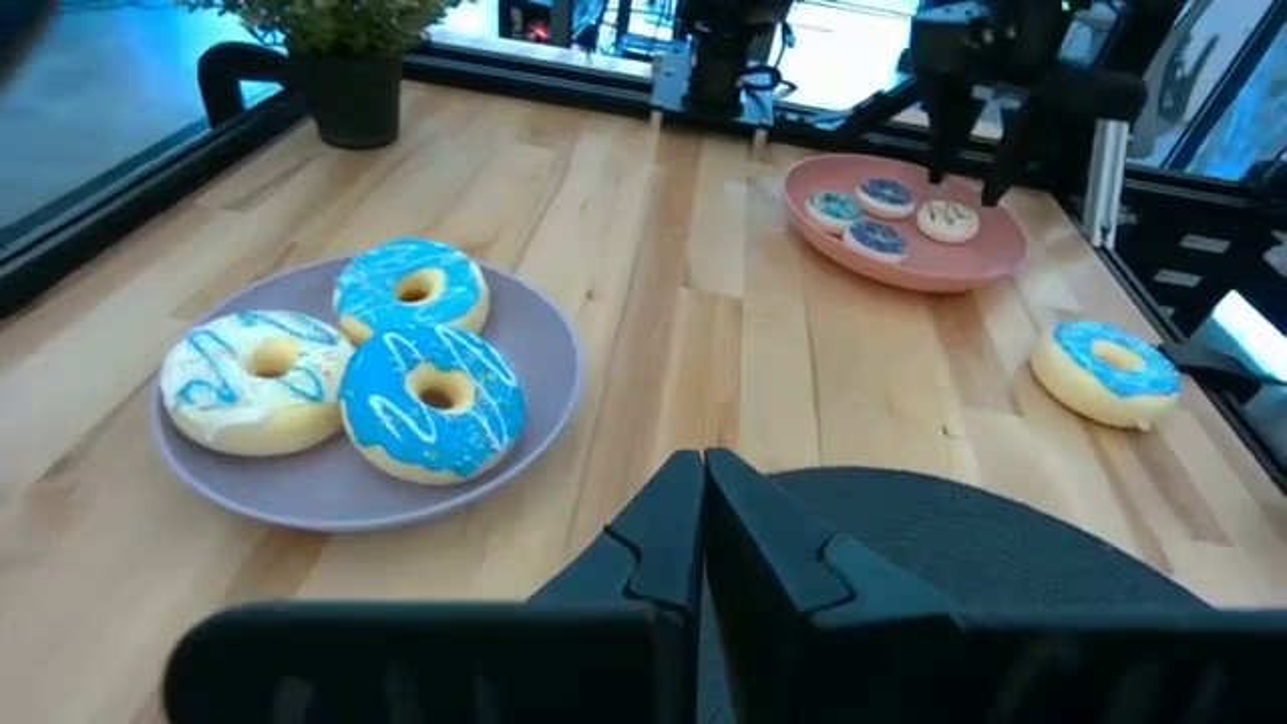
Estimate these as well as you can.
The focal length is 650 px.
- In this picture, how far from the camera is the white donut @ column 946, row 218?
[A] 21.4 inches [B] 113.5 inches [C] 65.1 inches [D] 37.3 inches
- A
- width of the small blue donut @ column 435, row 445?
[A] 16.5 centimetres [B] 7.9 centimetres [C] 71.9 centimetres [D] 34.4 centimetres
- B
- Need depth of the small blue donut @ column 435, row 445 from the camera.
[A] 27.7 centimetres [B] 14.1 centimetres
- A
